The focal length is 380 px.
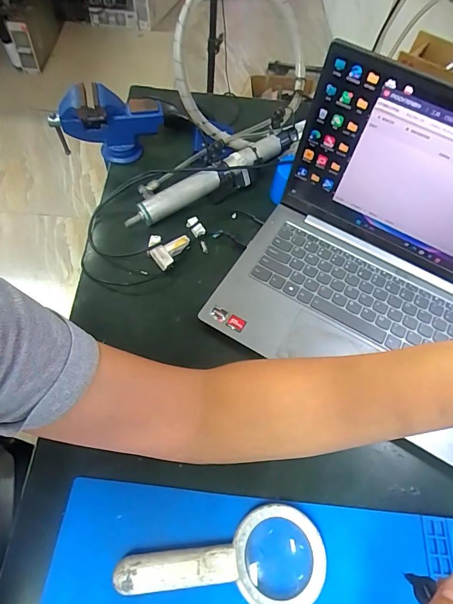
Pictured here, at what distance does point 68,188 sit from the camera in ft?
5.719

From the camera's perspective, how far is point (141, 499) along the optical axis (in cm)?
35.4

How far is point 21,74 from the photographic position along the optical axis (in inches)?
90.25

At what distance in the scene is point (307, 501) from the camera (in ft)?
1.201

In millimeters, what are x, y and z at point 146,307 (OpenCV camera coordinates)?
(-95, 6, 454)

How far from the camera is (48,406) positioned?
0.250 meters

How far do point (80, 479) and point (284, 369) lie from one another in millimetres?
220

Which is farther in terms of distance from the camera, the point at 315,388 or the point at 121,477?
the point at 121,477

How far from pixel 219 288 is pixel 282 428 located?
210mm

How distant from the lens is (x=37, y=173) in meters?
1.734

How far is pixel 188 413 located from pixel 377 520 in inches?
8.63

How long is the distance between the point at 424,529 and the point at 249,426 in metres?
0.215

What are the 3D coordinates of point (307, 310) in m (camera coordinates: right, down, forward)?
(0.097, 0.011, 0.457)

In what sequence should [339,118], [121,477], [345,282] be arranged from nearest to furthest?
[121,477] → [339,118] → [345,282]

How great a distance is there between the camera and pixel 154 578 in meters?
0.307

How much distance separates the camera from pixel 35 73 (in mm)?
2283

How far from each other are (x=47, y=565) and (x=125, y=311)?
9.84 inches

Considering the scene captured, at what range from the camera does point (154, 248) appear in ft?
1.559

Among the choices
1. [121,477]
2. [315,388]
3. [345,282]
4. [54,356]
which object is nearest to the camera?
[54,356]

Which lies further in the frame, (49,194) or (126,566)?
(49,194)

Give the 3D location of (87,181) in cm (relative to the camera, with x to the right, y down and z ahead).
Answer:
(-63.4, -55.1, 174.8)

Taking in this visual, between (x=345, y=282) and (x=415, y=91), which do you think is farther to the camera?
(x=345, y=282)

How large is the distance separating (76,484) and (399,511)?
30.8cm
